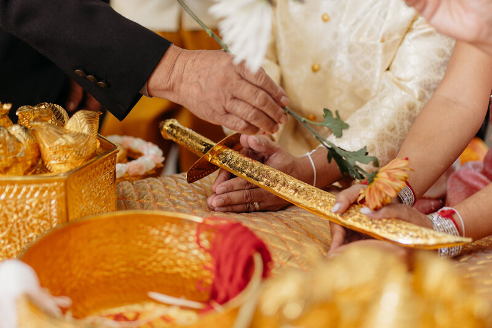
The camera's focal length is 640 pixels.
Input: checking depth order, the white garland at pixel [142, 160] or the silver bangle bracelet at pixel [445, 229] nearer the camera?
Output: silver bangle bracelet
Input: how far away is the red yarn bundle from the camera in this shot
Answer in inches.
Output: 24.1
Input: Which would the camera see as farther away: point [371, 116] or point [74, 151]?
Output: point [371, 116]
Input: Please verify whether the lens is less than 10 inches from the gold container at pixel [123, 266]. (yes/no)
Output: No
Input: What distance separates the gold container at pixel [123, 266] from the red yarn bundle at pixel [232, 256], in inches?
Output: 5.7
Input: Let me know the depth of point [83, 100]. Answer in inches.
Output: 50.3
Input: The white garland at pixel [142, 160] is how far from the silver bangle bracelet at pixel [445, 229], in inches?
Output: 22.9
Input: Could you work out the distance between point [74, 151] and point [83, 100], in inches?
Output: 21.6
